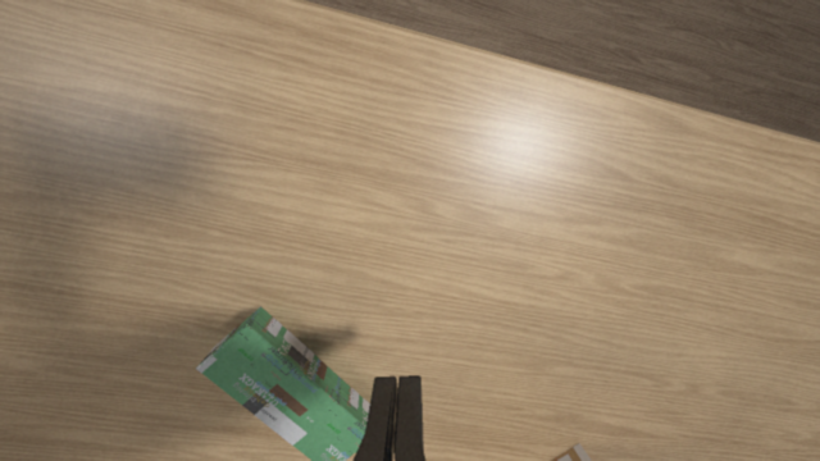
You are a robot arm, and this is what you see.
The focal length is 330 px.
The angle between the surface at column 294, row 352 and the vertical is 0°.
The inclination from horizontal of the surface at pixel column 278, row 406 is 0°.
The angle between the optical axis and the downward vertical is 14°.
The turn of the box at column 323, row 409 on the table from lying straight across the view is 49°.
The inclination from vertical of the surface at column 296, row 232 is 90°.
